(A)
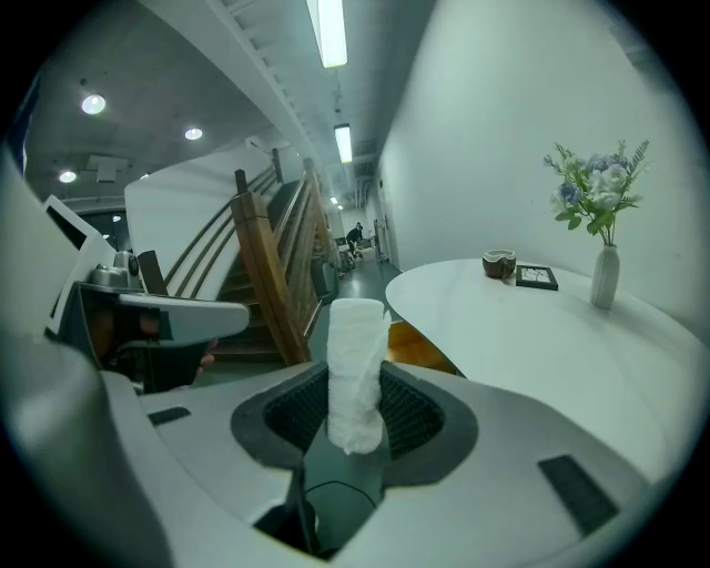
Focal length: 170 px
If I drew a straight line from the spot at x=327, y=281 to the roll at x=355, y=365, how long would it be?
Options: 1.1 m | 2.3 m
2.3 m
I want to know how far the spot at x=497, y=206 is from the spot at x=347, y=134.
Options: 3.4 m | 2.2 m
2.2 m
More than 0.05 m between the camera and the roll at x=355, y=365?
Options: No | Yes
Yes
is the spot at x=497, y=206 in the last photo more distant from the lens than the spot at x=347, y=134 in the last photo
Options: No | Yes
No
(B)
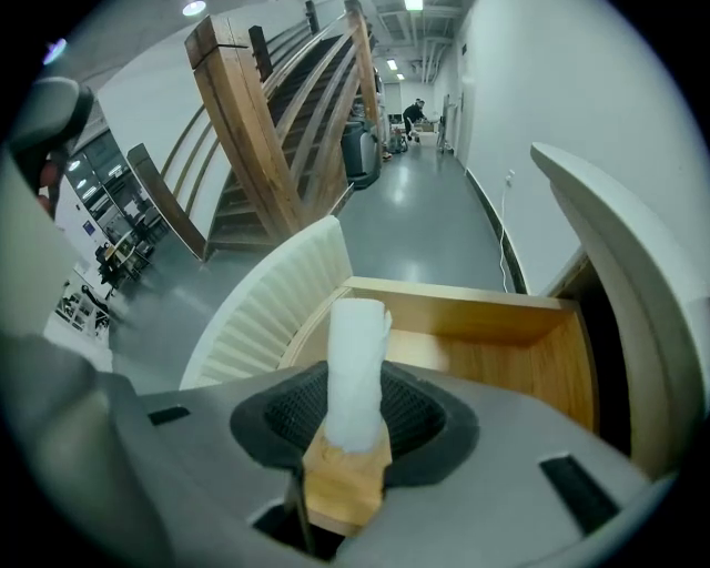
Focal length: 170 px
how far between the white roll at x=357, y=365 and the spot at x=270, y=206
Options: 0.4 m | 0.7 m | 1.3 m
0.7 m
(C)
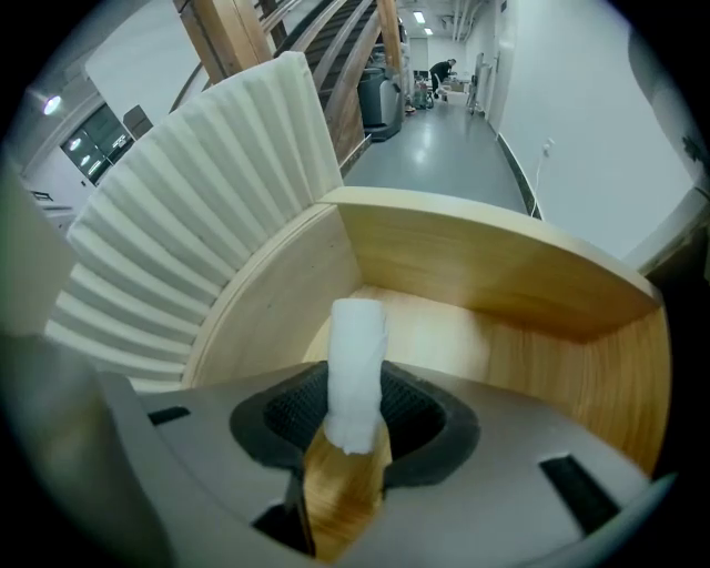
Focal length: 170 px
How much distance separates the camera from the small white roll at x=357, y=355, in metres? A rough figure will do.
0.1 m.
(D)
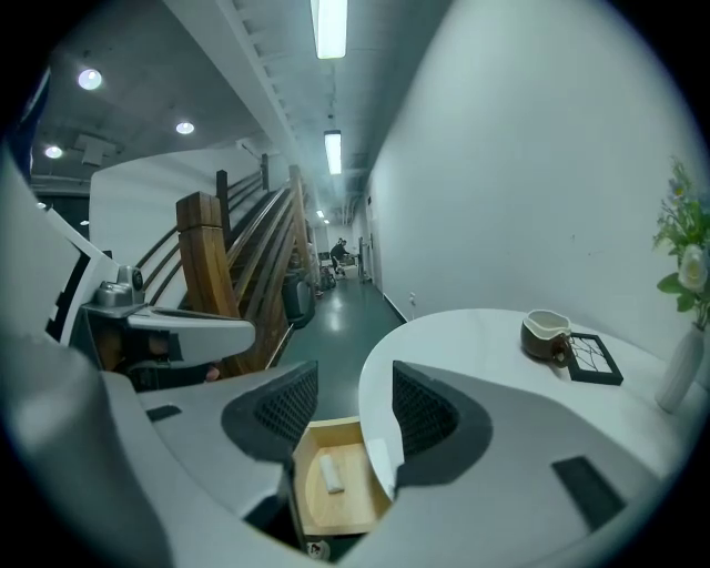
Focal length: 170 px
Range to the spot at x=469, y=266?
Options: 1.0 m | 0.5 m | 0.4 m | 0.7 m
0.7 m
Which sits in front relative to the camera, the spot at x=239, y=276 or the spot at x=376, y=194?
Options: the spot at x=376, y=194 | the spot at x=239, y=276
the spot at x=239, y=276
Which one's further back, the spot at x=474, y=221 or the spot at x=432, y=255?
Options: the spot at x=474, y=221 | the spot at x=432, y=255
the spot at x=432, y=255
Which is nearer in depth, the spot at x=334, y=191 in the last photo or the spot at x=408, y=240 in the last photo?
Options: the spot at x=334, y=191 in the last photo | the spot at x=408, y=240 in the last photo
the spot at x=408, y=240 in the last photo
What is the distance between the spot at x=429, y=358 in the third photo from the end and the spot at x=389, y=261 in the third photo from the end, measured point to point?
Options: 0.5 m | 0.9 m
0.9 m
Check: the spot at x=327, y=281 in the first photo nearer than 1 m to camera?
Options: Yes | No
No
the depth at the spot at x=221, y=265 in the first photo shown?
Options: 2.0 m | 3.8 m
2.0 m
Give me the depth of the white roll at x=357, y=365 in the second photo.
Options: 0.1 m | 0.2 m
0.1 m
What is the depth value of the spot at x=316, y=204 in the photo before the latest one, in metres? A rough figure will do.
0.1 m.
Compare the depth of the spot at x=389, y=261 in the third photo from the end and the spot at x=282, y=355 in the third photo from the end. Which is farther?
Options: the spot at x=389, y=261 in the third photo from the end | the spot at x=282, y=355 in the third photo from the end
the spot at x=389, y=261 in the third photo from the end
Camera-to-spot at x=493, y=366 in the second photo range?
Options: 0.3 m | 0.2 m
0.2 m
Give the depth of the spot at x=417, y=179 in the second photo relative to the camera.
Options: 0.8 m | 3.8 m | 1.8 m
1.8 m
